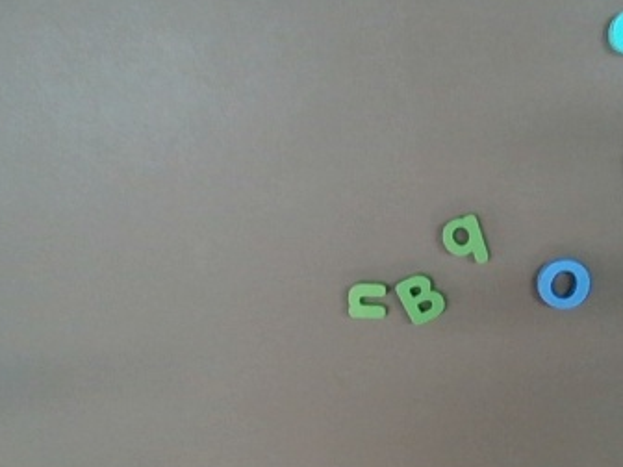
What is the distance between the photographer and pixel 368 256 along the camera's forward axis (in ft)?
1.533

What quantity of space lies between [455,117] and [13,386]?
0.351 meters

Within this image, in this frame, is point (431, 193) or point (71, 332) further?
point (71, 332)

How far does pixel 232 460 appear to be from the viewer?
1.662 ft

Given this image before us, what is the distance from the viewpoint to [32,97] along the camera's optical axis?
18.63 inches

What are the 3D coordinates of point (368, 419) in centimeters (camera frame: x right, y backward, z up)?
(3.9, -48.9, -13.0)

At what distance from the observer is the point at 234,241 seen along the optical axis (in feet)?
1.561

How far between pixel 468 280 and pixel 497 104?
112 millimetres

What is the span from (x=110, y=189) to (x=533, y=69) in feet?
0.898

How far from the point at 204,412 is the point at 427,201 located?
0.696 feet

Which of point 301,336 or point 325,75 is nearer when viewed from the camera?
point 325,75

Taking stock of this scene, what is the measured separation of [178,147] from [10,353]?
0.617 ft

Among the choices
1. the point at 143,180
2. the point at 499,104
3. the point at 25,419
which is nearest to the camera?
the point at 499,104

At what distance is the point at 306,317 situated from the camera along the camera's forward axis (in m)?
0.480

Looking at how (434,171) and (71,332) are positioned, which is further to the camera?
(71,332)

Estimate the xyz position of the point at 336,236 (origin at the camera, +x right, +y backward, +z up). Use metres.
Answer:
(0.017, -0.467, -0.002)

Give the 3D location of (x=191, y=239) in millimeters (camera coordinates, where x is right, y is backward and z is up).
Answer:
(-76, -479, -5)

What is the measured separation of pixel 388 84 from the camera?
0.446m

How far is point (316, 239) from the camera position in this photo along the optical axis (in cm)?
47.0

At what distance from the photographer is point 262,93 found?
0.456 m

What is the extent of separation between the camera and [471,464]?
48.6 cm

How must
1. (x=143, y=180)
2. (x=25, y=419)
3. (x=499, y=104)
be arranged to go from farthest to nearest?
(x=25, y=419) → (x=143, y=180) → (x=499, y=104)

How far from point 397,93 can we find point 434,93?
0.074 feet
